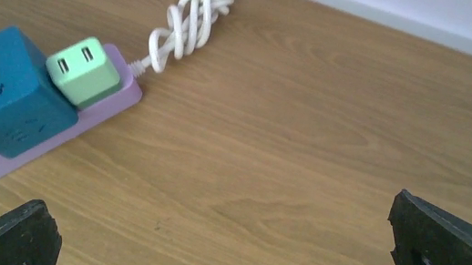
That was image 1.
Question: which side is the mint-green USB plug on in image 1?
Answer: left

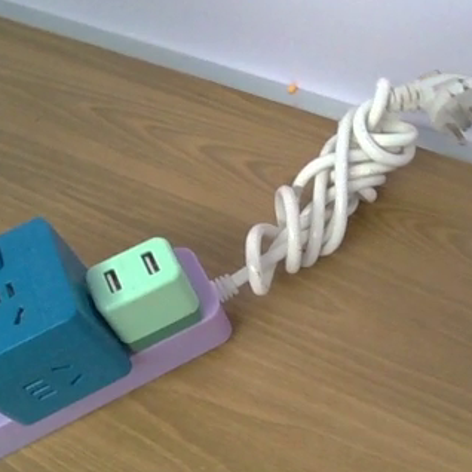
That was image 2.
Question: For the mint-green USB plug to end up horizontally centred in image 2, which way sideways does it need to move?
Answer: right

